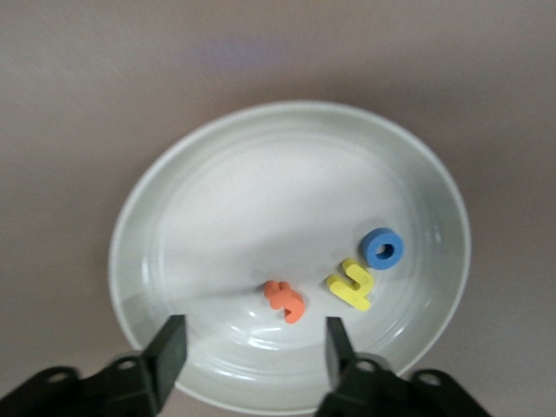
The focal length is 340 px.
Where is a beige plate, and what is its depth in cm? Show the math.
Position in the image: (261, 192)
Edge pixels: (120, 326), (455, 185)
Apparent span = √((455 - 120)² + (326 - 185)²) = 363 px
Real span ≈ 19.5 cm
Distance = focal length × real span / apparent span = 340 × 19.5 / 363 = 18.3 cm
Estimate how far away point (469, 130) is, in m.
0.190
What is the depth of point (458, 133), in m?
0.190
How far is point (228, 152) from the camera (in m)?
0.175
